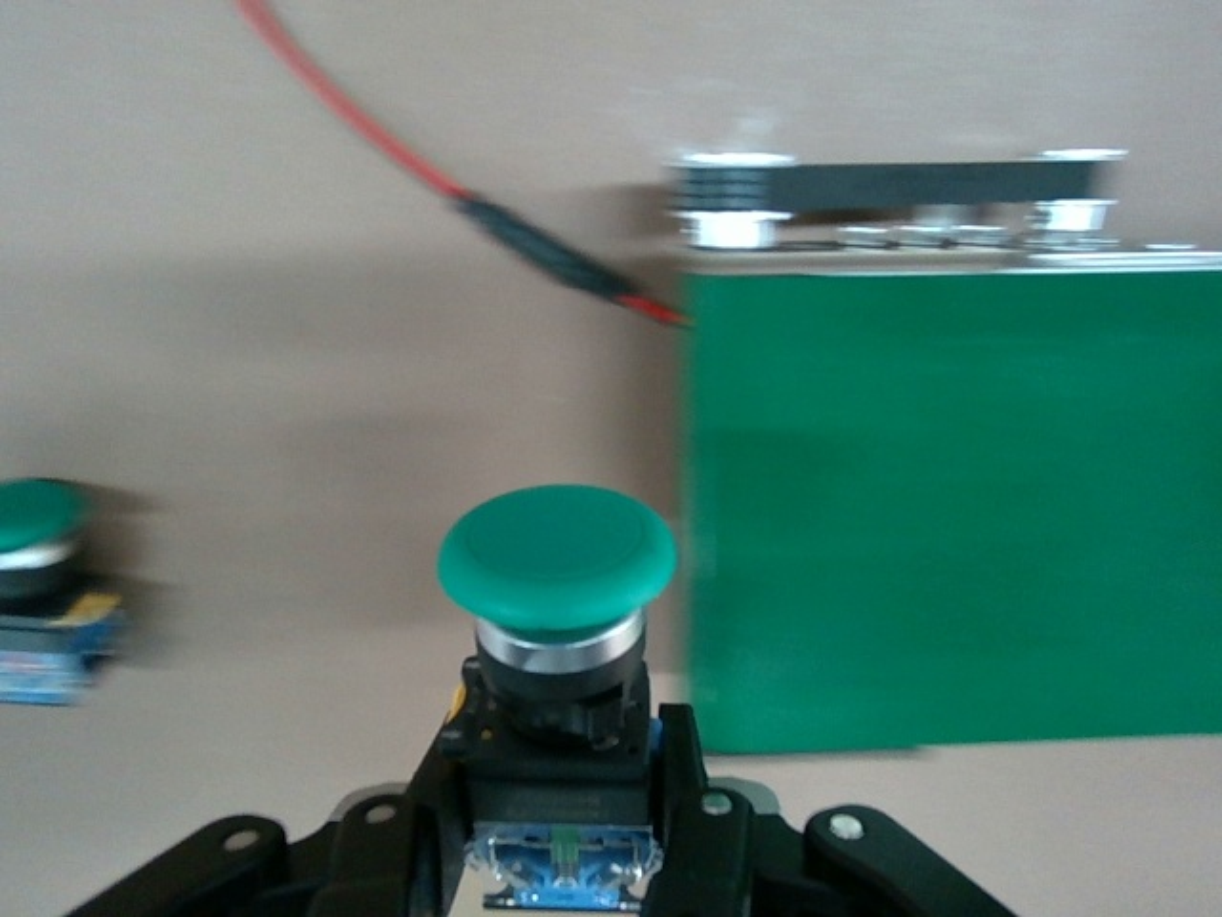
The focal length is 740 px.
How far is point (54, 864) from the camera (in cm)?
33.8
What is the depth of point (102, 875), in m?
0.342
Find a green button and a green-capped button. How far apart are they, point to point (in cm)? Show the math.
Green button: pixel (41, 511), depth ~ 24.9 cm
Green-capped button: pixel (558, 554), depth ~ 12.0 cm
Offset across the image ~ 18.7 cm
Depth offset = 24.9 - 12.0 = 12.9 cm
Straight-line distance = sqrt(offset across the image**2 + depth offset**2) = sqrt(18.7**2 + 12.9**2) = 22.7 cm
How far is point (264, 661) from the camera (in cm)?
29.9
